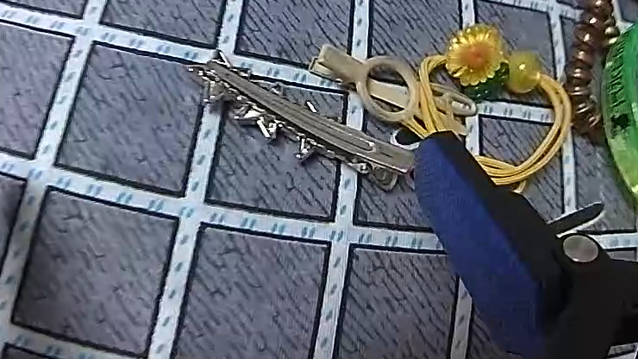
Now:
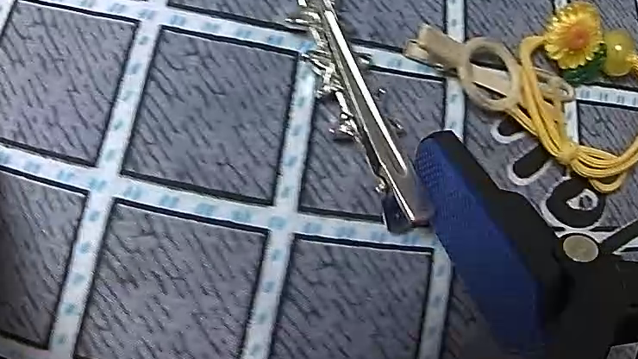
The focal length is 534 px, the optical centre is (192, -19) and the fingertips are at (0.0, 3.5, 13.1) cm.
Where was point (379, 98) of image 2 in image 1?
[286, 107]
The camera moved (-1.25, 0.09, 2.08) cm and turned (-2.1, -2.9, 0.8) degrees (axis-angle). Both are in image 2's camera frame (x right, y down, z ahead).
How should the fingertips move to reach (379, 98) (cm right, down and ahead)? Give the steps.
Same point in image 1: (286, 107)
Lens distortion: too large to triangulate
Depth by eye ≈ 12.1 cm
Right of the camera ≈ 4.5 cm
Down from the camera ≈ 2.8 cm
Offset = (right, down, depth) - fingertips = (4.5, 2.8, 12.1) - (0.0, 3.5, 13.1) = (4.5, -0.7, -1.0) cm
Between the fingers? maybe
